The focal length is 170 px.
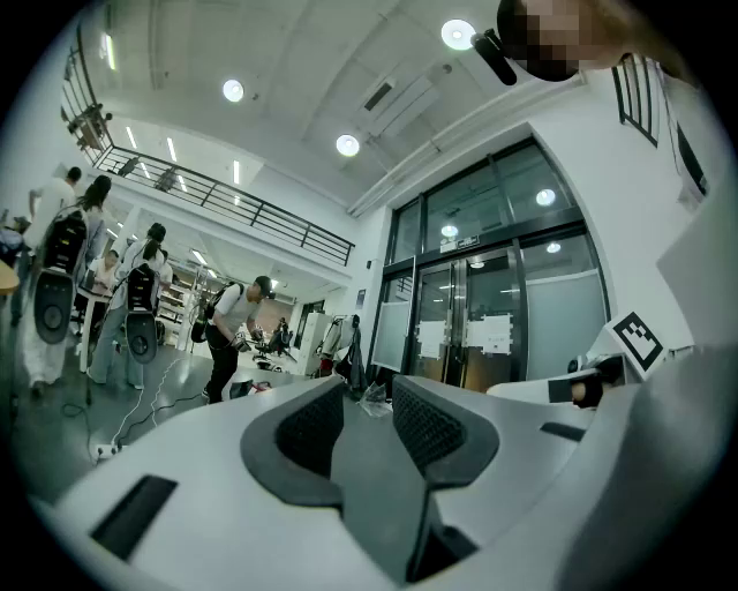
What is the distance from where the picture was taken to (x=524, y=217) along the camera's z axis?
192.4cm

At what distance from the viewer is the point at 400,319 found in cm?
327.3

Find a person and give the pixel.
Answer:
(236, 329)

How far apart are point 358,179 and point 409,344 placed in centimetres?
475.2

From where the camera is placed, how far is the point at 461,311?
90.15 inches

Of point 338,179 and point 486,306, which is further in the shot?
point 338,179

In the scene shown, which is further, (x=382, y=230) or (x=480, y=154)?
(x=382, y=230)

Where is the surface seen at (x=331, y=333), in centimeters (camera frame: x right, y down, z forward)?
(-77.5, 86.9, 356.1)

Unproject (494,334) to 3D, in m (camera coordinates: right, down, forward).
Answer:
(1.555, 0.525, 1.850)

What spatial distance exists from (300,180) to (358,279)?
3.33m

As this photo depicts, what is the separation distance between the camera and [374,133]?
3210mm

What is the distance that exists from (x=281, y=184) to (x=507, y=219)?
17.255ft

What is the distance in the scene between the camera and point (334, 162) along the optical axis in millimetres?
4267

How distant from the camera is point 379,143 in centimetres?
357.9

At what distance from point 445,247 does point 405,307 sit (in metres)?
1.32

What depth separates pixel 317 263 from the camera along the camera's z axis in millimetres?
4155

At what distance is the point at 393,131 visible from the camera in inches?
123.36

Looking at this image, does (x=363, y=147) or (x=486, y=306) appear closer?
(x=486, y=306)
